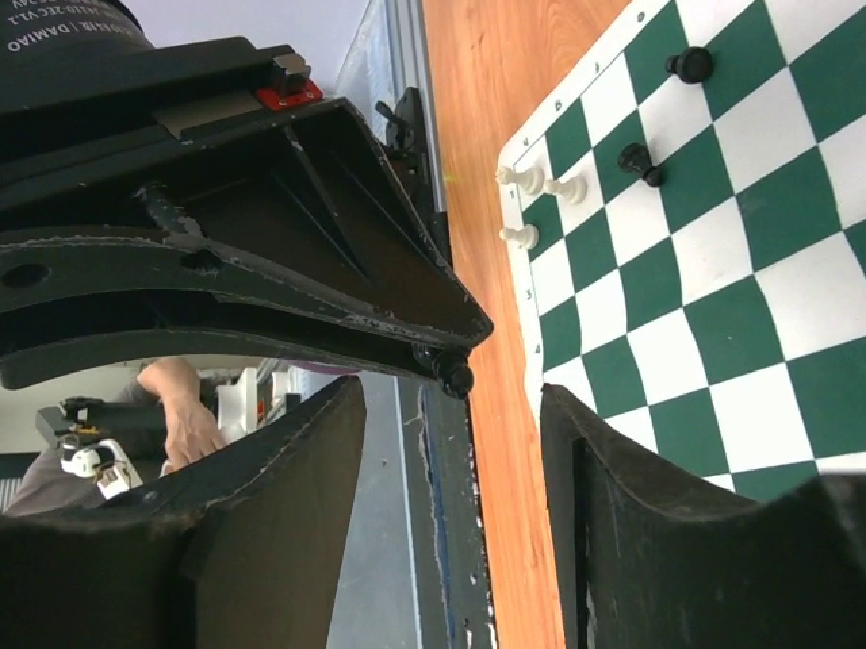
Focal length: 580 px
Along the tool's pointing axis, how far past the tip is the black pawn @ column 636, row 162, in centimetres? Roughly 15.9 centimetres.
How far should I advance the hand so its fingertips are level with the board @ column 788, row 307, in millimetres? Roughly 64 millimetres.
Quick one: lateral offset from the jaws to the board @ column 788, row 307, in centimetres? 12.6 centimetres right.
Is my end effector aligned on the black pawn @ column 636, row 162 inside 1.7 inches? No.
